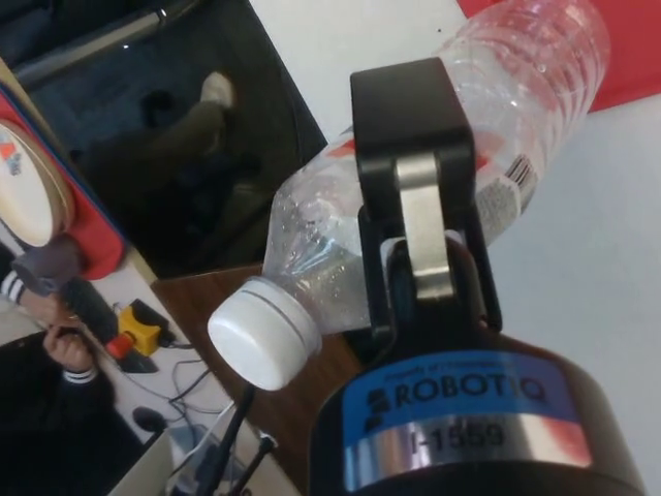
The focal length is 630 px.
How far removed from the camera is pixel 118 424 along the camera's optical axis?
5.609ft

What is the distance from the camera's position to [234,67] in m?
1.710

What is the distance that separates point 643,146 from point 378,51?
0.219 meters

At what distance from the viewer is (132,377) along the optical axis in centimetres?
146.8

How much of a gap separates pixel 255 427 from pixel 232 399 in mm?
72

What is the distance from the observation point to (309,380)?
3.227 ft

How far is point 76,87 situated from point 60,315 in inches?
41.91

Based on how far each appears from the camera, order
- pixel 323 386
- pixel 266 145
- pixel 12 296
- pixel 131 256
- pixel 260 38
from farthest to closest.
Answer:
pixel 266 145 → pixel 260 38 → pixel 12 296 → pixel 131 256 → pixel 323 386

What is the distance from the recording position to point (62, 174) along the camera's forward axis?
3.353 feet

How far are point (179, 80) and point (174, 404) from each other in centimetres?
95.6

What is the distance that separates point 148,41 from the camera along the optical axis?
1823mm

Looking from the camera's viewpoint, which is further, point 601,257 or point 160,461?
point 160,461

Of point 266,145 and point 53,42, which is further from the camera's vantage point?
point 266,145

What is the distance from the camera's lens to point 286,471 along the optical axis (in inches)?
48.98

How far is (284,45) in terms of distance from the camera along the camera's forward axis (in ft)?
1.893

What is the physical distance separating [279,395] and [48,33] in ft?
2.875

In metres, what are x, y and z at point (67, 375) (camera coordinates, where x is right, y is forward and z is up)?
(-0.627, 1.501, -0.275)

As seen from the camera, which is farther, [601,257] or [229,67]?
[229,67]

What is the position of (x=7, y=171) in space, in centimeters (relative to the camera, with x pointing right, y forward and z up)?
(-55.8, 109.0, 15.2)

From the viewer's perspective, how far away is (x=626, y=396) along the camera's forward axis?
0.600m

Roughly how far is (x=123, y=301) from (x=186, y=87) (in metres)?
0.845

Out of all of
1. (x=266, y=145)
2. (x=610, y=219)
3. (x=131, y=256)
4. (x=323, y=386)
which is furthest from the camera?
(x=266, y=145)

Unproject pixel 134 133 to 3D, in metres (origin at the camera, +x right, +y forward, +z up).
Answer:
(-0.491, 1.570, 0.312)
